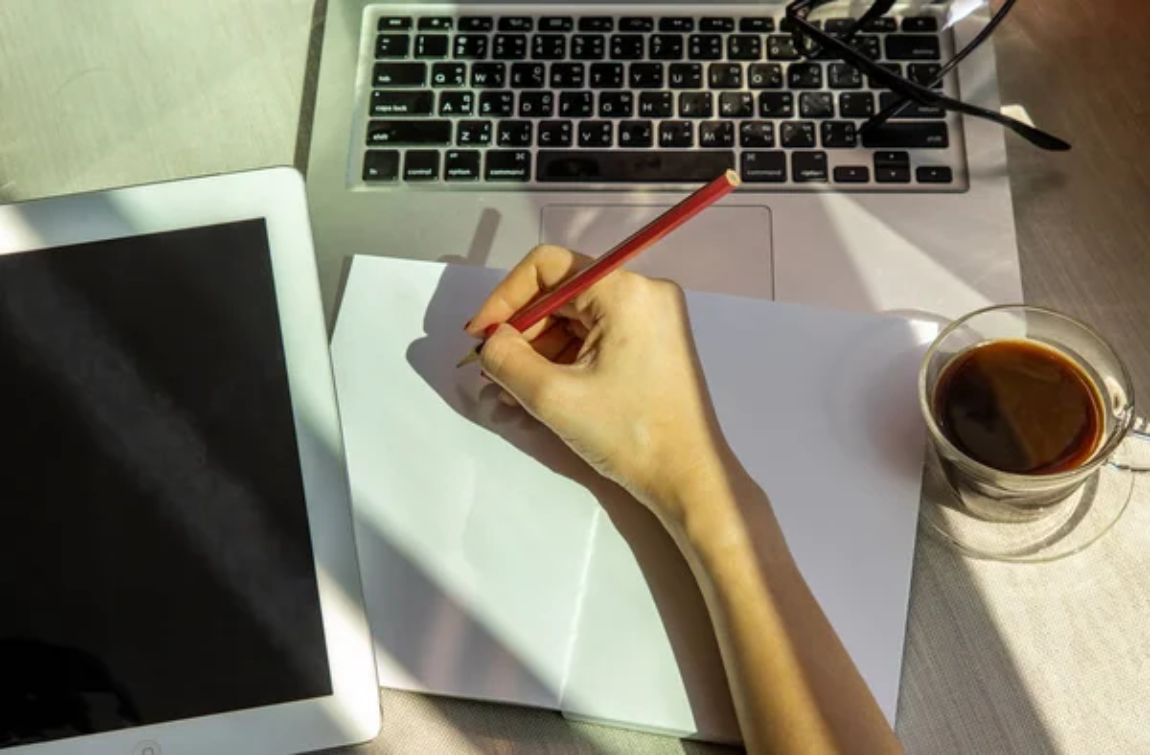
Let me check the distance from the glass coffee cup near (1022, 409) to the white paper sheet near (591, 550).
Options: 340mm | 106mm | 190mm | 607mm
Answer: 190mm
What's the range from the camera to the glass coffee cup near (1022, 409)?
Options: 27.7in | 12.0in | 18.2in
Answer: 27.7in
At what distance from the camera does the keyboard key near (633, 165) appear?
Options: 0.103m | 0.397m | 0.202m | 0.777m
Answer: 0.777m
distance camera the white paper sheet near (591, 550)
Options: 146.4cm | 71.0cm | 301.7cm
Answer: 71.0cm
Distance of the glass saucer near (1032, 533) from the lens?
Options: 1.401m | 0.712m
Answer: 0.712m
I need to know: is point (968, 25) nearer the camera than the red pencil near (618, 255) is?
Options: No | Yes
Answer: No
